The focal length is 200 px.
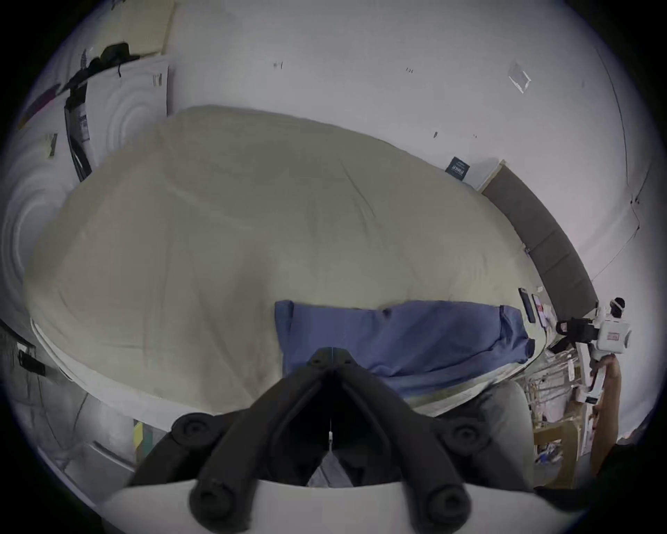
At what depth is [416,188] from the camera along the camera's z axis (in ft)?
2.074

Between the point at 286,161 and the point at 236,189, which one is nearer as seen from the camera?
the point at 236,189

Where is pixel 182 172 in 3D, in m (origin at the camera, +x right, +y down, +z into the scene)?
(-0.338, -0.213, 0.323)

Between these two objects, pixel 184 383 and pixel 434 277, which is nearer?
pixel 184 383

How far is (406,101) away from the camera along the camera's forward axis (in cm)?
78.7

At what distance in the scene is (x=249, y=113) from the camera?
0.696 metres

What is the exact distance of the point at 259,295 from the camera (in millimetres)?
246

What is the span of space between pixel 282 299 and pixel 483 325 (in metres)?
0.399

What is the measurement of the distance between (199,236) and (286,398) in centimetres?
29.1

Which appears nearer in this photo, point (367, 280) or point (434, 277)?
point (367, 280)

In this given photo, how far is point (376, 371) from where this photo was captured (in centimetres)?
23.8

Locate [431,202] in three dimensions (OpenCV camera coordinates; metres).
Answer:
(0.340, -0.227, 0.609)

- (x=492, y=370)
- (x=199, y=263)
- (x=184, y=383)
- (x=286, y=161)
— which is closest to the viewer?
(x=184, y=383)

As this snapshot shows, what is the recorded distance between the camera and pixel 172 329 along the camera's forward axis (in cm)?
17.6

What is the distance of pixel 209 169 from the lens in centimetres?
35.3

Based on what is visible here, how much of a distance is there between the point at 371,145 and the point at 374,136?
25.7cm

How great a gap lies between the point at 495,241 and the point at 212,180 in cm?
103.6

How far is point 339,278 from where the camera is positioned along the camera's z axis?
30.2cm

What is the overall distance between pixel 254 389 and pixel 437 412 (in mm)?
336

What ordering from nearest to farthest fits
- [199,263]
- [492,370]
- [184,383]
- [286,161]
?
[184,383]
[199,263]
[492,370]
[286,161]

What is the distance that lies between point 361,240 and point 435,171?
3.121ft

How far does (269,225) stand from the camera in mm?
316

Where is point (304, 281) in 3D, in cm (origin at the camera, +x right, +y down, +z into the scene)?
(-4.2, 2.0, 28.1)
